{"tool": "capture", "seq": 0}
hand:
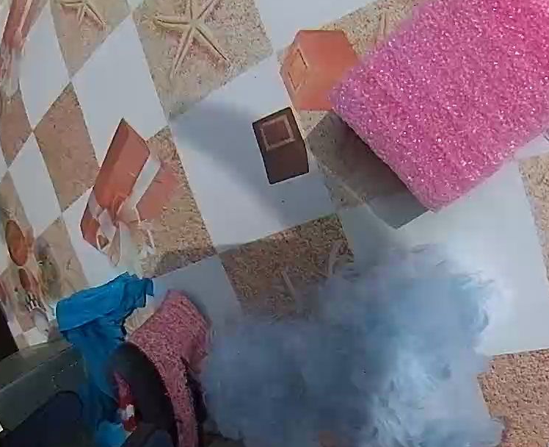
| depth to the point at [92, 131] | 24.1 centimeters |
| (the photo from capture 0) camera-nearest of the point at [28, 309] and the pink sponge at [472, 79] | the pink sponge at [472, 79] |
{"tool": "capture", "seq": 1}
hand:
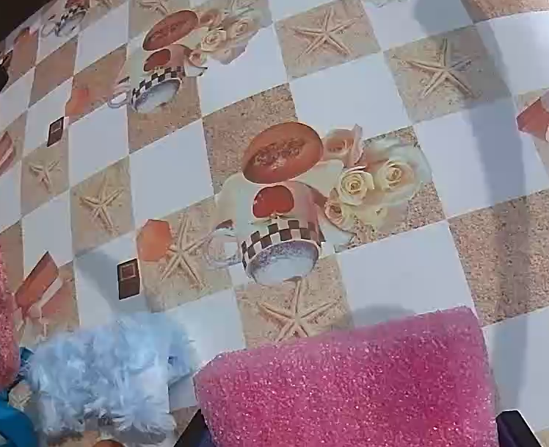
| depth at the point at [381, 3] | 30.0 centimeters |
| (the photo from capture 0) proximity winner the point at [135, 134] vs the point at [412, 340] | the point at [412, 340] |
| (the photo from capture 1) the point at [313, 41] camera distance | 31.0 centimeters |
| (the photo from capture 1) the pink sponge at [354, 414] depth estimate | 9.4 centimeters |
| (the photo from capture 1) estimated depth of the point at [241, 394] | 10.2 centimeters |
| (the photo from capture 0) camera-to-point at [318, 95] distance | 15.5 centimeters |
